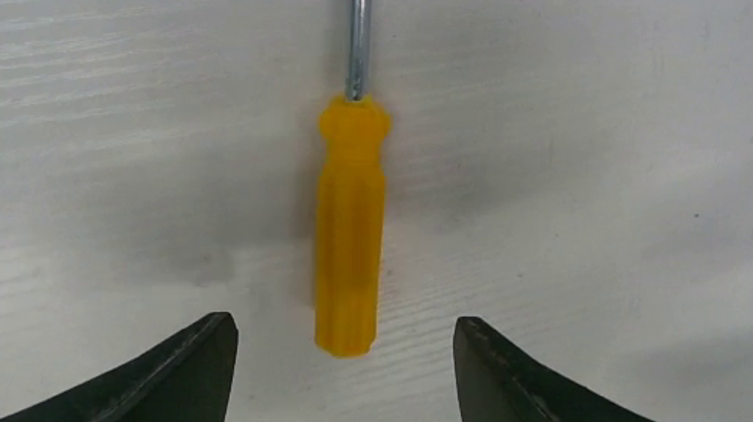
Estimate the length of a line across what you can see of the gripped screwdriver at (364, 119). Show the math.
Physical size ≈ 1.8 cm
Edges: (320, 118), (389, 121)
Size in pixels = sqrt((389 - 320)^2 + (121 - 118)^2) = 69 px
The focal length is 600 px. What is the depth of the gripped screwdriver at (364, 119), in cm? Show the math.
Distance = focal length * physical size / size in pixels = 600 * 1.8 / 69 = 15.7 cm
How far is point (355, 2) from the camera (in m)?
0.138
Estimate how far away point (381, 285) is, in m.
0.177
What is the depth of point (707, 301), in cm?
21.5
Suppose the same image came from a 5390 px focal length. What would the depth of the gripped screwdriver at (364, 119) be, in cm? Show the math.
Distance = focal length * physical size / size in pixels = 5390 * 1.8 / 69 = 140.6 cm
